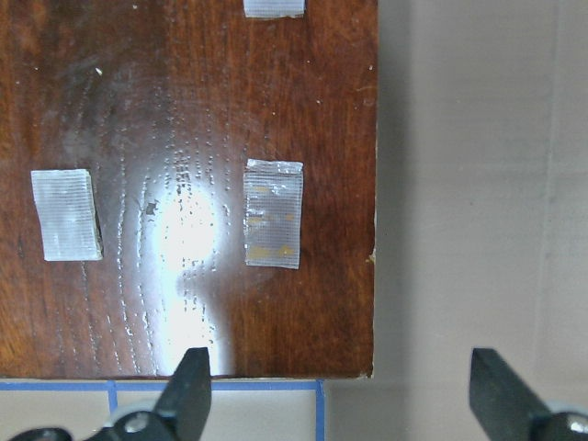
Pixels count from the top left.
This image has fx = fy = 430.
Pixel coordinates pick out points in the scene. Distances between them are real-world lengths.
<question>How far is it from point x=275, y=359 over to point x=321, y=23?</question>
<answer>Looks like 18.5 centimetres.</answer>
<question>What depth would a depth sensor at the camera report for point x=165, y=347?</question>
<answer>Roughly 24.9 centimetres from the viewpoint.</answer>
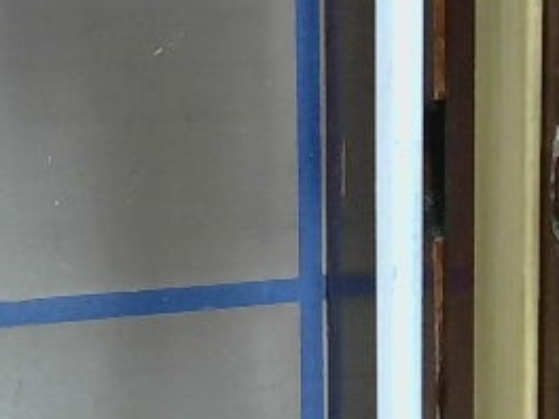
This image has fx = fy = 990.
<question>How far is it from point x=170, y=108 over to point x=202, y=297?</question>
<answer>Looks like 7.2 centimetres.</answer>
<question>What depth would a depth sensor at the camera report for point x=170, y=108?</question>
<answer>Roughly 36.8 centimetres from the viewpoint.</answer>
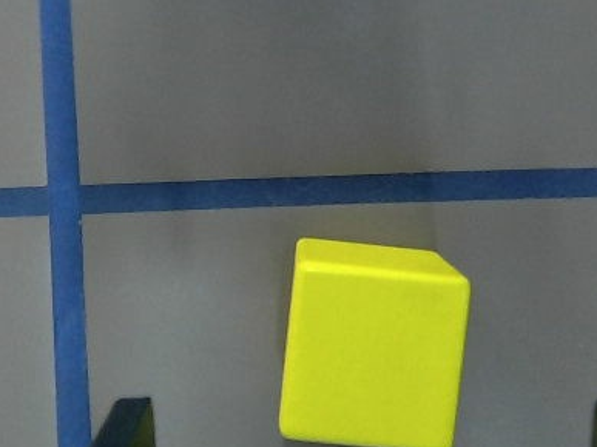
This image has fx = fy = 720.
<question>How far is it from point x=546, y=440 over to point x=566, y=267?</question>
<answer>Looks like 6.1 centimetres.</answer>
<question>What depth would a depth sensor at the camera report for point x=267, y=47?</question>
<answer>Roughly 23.5 centimetres from the viewpoint.</answer>
